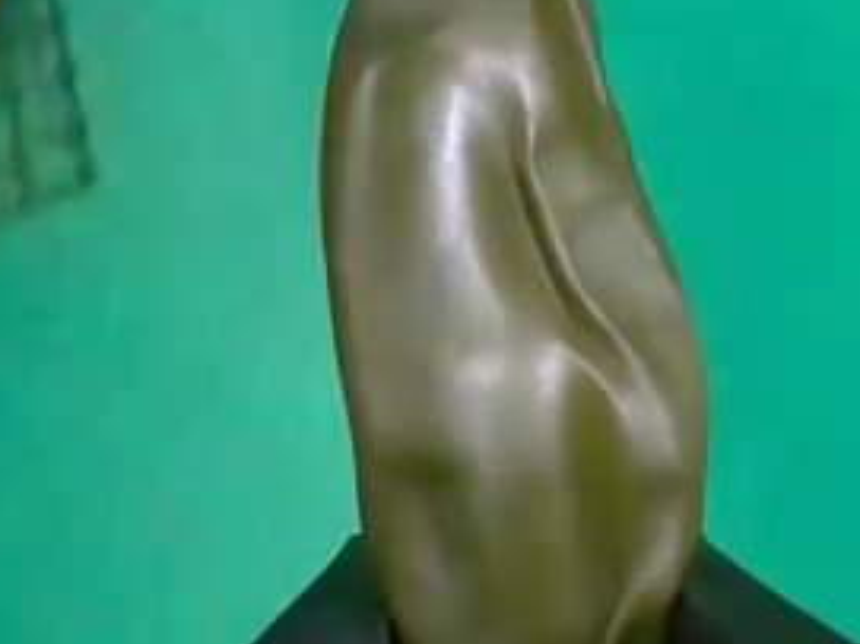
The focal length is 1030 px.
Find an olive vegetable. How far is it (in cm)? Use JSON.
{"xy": [512, 404], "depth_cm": 8.5}
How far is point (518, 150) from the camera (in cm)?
8.8
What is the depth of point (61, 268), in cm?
41.8
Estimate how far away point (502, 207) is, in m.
0.086
